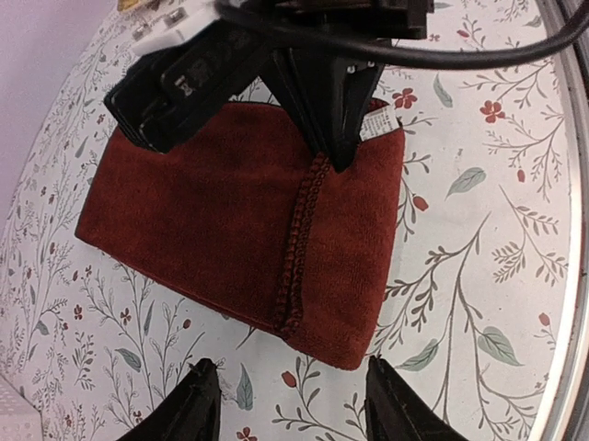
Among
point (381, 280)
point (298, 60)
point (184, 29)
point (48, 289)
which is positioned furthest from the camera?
point (48, 289)

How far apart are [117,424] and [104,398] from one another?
0.089 ft

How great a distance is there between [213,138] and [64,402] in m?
0.319

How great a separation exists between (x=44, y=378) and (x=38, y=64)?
1.660 ft

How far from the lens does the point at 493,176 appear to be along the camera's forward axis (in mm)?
165

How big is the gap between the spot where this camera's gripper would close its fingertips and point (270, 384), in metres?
0.100

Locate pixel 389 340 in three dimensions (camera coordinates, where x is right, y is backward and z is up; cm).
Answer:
(5.5, -16.1, -7.0)

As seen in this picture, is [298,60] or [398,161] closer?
[298,60]

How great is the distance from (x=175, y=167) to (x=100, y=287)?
0.452 feet

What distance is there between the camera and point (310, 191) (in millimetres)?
181

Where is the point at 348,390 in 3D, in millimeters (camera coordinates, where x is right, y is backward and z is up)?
(32, -160, -101)

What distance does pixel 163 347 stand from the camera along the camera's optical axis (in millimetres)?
210

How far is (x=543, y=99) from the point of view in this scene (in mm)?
162

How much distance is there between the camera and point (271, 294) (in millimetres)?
179

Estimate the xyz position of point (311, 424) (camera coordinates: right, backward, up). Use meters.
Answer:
(0.012, -0.160, -0.126)

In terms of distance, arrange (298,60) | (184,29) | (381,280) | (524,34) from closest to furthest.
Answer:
(184,29) → (298,60) → (381,280) → (524,34)

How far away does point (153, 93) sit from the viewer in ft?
0.243

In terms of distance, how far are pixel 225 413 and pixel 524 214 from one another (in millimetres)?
228

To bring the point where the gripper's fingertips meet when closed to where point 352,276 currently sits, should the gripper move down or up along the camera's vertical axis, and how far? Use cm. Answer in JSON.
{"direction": "up", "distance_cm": 2.0}

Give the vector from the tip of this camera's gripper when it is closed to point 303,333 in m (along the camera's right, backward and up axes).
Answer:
(0.006, -0.069, -0.012)

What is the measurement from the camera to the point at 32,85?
39.0 cm

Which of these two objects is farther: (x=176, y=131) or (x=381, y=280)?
(x=381, y=280)

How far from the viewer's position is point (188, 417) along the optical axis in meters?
0.065

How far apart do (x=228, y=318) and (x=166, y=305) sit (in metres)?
0.057

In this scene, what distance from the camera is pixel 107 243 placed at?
23.3 centimetres

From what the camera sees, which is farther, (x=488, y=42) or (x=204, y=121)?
(x=488, y=42)

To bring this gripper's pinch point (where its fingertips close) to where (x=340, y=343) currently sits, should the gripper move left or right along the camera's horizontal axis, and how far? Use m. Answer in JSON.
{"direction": "right", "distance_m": 0.025}
